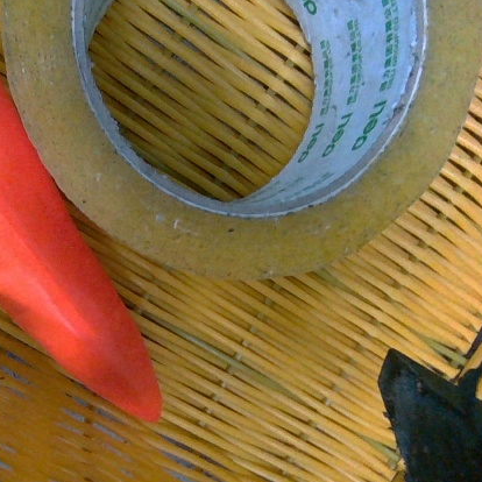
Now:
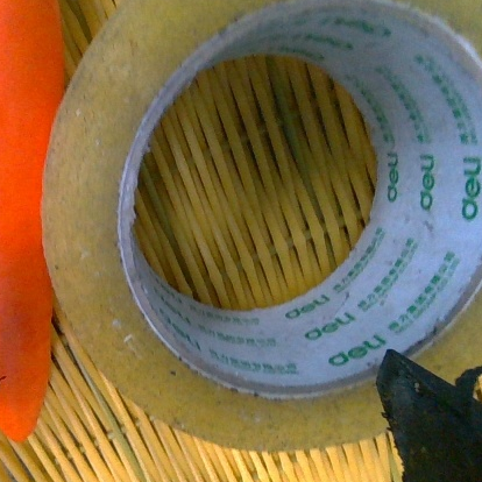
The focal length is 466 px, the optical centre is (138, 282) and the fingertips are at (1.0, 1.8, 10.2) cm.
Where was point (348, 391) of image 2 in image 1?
[383, 154]
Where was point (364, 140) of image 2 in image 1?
out of view
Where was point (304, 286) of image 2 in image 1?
[298, 134]
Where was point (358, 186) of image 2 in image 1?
[282, 28]
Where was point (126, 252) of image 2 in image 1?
[128, 154]
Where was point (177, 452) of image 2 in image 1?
[293, 344]
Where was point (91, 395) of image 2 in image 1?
[191, 344]
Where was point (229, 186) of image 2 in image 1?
[182, 97]
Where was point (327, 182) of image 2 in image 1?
[256, 42]
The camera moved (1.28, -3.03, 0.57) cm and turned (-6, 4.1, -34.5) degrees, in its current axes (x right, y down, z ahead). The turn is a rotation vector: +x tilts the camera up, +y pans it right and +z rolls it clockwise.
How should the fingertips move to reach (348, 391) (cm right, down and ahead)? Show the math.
Match in image 1: (383, 154)
Lens distortion: small
Corrected for the turn = (383, 154) rotated by (6, -4.1, 34.5) degrees = (389, 260)
Disparity in y = 260 − 391 = -131 px
Pixels from centre = 260 − 282 = -22 px
Depth = (focal length × move down − pixels from centre × move ahead) / disparity = (466 × (-3.03) − (-22) × 0.57) / (-131) = (-1411.98 − (-12.54)) / (-131) = -1399.44 / (-131) = 10.7 cm
Right of the camera = (x − centre x) × depth / focal length = (348 − 138) × 10.7 / 466 = 4.8 cm
Down from the camera = (y − centre y) × depth / focal length = (391 − 282) × 10.7 / 466 = 2.5 cm
From the fingertips = (right, down, depth) − fingertips = (4.8, 2.5, 10.7) − (1.0, 1.8, 10.2) = (3.8, 0.7, 0.5) cm
Is that point where the fingertips would close? maybe
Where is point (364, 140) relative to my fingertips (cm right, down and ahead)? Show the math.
Match in image 1: out of view, so can't triangulate
Depth by eye ≈ 13.6 cm
Right of the camera = (x − centre x) × depth / focal length = (364 − 138) × 13.6 / 466 = 6.6 cm
Down from the camera = (y − centre y) × depth / focal length = (140 − 282) × 13.6 / 466 = -4.1 cm
From the fingertips = (right, down, depth) − fingertips = (6.6, -4.1, 13.6) − (1.0, 1.8, 10.2) = (5.6, -5.9, 3.4) cm
Is that point where the fingertips would close? no
